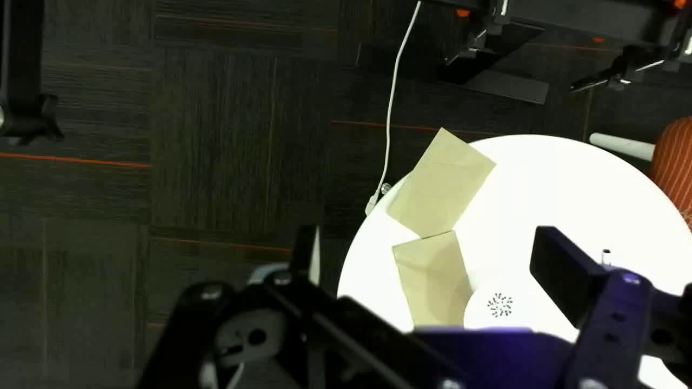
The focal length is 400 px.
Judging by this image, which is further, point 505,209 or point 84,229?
point 84,229

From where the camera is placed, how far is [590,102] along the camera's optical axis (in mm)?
1312

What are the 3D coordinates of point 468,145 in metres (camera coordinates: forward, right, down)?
(0.623, 0.187, -0.080)

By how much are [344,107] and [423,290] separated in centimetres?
84.2

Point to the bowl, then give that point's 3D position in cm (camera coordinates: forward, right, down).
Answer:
(500, 306), at (64.5, 24.5, 17.9)

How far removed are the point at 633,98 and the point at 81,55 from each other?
1839 millimetres

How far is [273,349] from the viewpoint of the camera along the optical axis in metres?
0.116

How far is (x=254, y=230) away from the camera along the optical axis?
138.9cm

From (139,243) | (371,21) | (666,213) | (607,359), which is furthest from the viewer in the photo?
(139,243)

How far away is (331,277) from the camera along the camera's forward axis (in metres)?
1.403

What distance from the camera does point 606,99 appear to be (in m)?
1.310

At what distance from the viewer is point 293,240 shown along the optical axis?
1390 mm

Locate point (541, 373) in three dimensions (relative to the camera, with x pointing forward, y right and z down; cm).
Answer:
(8.3, 4.0, 3.7)

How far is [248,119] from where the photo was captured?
1350 millimetres

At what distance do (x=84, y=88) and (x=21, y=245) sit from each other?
600mm

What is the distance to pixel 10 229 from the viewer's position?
1.391 m

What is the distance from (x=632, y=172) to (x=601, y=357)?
67.4cm
